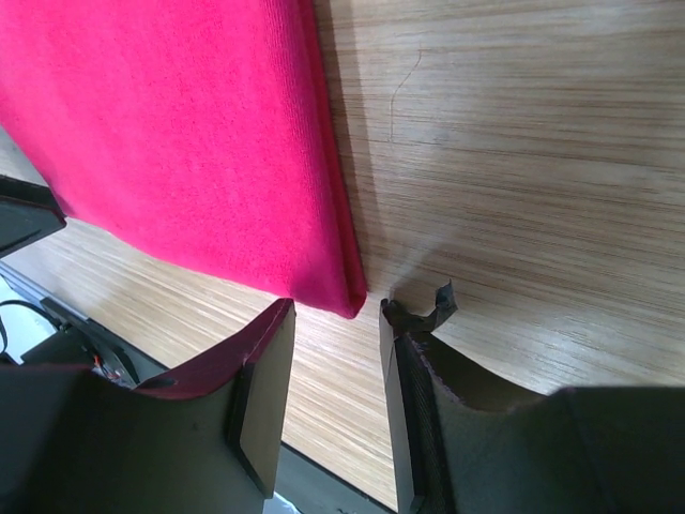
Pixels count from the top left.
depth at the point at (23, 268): 21 inches.
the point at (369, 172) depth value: 5 inches.
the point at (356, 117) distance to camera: 4 inches.
